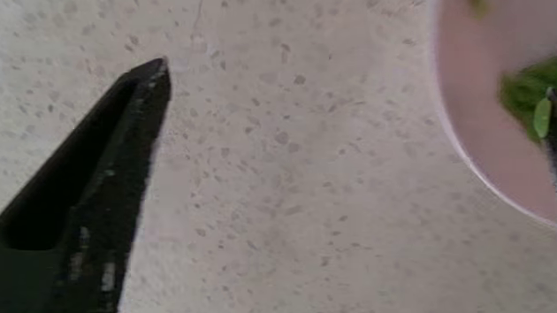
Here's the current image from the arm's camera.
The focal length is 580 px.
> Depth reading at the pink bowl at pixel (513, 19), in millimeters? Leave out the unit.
176
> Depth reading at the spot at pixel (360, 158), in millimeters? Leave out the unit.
205
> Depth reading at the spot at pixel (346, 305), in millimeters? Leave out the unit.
237
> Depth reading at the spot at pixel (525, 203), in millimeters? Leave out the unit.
202
